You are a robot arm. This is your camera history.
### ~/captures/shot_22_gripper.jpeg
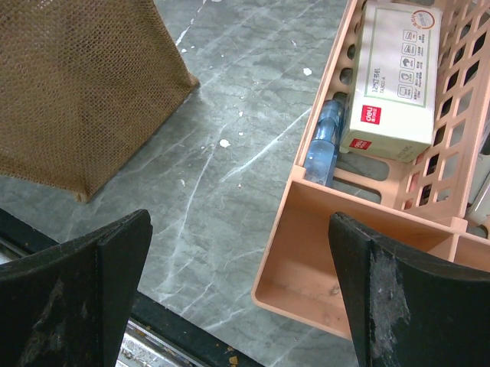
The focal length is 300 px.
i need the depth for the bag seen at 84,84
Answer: The bag seen at 84,84 sits about 18.0 centimetres away.
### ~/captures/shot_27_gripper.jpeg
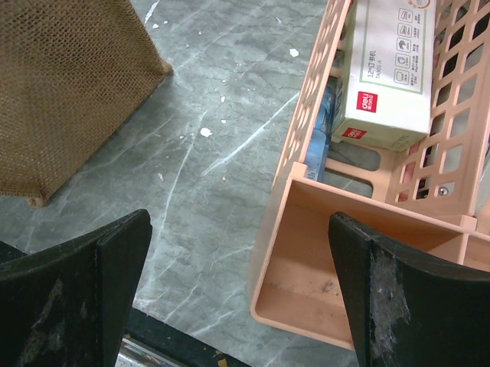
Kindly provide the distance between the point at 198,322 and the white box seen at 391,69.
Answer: Looks like 21.1 centimetres.
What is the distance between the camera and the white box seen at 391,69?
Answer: 19.1 centimetres, roughly.
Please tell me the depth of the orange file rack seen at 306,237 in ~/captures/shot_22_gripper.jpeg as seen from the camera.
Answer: About 22.5 centimetres.
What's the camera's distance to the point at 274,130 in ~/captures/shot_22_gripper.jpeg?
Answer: Somewhere near 24.8 centimetres.
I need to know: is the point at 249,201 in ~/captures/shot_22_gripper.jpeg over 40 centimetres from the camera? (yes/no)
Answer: No
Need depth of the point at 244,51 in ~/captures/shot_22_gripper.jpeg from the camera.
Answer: Roughly 26.5 centimetres.
